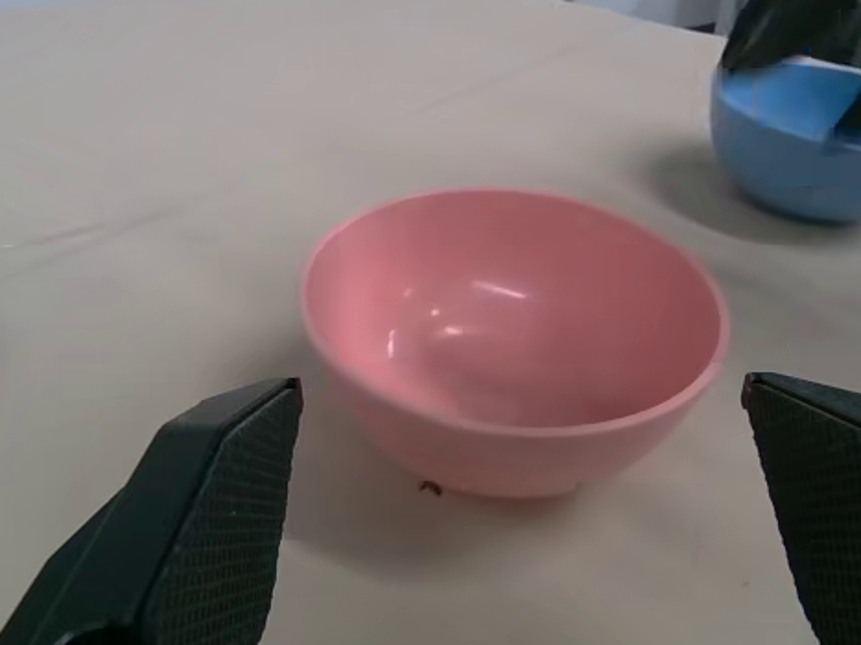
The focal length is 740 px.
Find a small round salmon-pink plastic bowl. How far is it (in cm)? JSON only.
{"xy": [517, 341], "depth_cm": 27.5}
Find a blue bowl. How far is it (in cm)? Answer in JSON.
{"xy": [754, 126], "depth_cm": 36.3}
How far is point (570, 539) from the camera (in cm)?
22.5
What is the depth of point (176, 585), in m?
0.062
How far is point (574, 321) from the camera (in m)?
0.273
